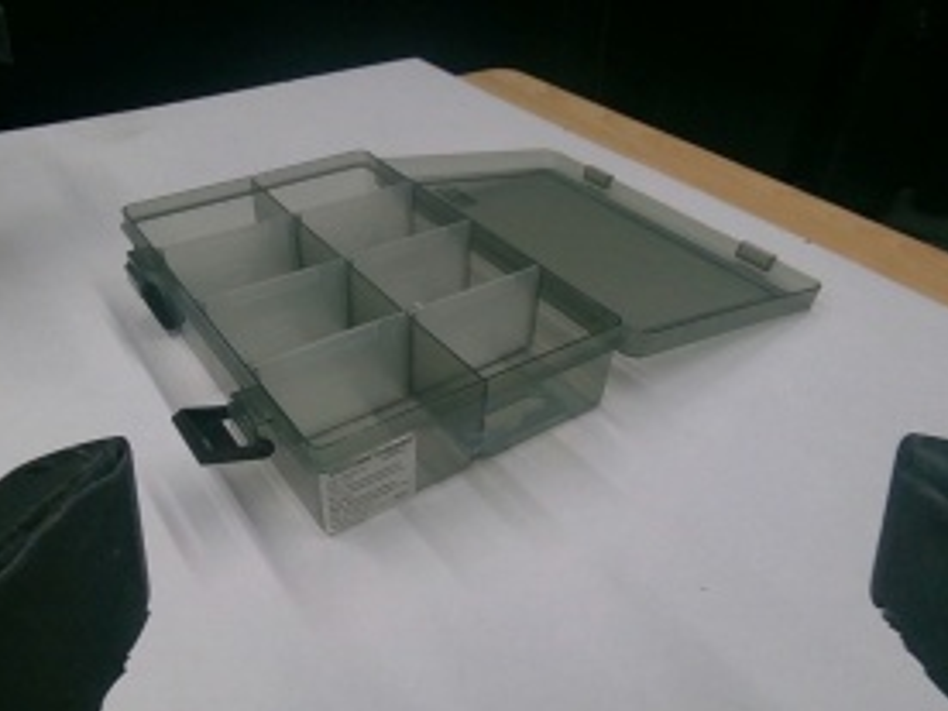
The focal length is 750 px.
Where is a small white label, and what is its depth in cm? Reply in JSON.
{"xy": [372, 486], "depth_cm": 24.4}
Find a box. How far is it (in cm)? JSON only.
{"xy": [437, 331], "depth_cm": 28.9}
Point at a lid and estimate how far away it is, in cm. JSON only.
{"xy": [688, 283], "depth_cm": 36.4}
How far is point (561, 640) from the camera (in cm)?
22.1
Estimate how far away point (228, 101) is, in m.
0.56
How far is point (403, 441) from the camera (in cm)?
23.8
